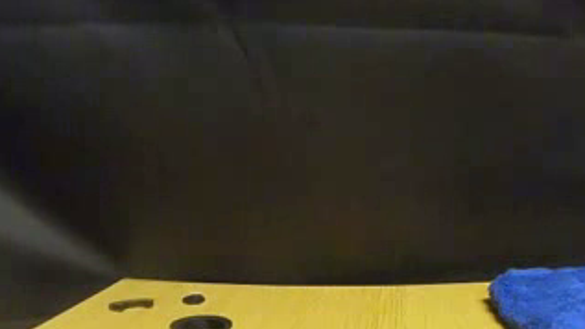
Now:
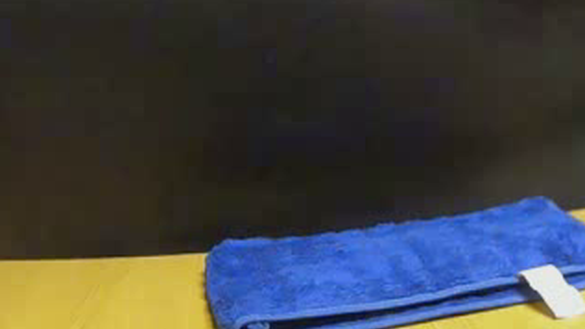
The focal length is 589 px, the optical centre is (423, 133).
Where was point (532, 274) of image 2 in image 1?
out of view
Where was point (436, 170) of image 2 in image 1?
out of view
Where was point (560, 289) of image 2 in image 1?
out of view
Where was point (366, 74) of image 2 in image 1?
out of view
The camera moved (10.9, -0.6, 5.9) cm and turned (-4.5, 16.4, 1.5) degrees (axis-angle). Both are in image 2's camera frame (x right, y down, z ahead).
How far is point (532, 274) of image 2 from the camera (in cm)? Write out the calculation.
Same point in image 1: out of view, so can't triangulate
Estimated depth ≈ 44.7 cm
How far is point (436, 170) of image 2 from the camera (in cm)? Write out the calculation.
Same point in image 1: out of view, so can't triangulate
Estimated depth ≈ 63.4 cm
